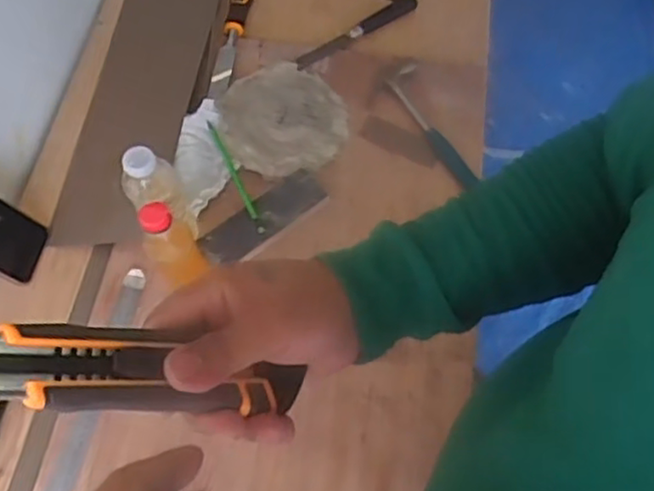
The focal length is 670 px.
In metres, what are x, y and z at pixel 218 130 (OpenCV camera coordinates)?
(-0.144, -0.155, 0.910)

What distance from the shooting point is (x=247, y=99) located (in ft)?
3.14

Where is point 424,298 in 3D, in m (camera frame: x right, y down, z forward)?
(0.059, 0.032, 0.402)

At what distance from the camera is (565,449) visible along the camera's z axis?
0.26m

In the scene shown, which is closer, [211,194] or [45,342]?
[45,342]

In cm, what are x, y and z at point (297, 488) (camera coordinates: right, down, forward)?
(-3.0, 26.3, 74.9)

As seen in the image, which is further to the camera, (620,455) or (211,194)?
(211,194)

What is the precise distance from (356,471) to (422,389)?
0.396 feet

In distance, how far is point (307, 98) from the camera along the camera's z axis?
3.141ft

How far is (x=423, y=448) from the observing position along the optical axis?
30.96 inches

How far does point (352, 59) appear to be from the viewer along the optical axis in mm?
1002

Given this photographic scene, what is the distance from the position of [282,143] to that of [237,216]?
126mm

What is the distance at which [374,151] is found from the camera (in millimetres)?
938

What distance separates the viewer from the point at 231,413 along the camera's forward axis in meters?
0.37

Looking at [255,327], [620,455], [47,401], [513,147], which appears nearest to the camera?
[620,455]

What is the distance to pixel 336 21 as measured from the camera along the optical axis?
1.04 metres

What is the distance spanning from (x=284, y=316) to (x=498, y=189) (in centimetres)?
17.4

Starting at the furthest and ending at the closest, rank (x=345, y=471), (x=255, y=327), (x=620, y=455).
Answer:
(x=345, y=471), (x=255, y=327), (x=620, y=455)

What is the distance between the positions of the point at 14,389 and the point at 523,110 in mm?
1645

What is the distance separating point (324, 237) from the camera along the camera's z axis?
87.7 centimetres

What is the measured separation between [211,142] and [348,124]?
19.2cm

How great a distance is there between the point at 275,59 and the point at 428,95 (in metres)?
0.24

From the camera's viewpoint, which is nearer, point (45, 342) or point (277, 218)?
point (45, 342)
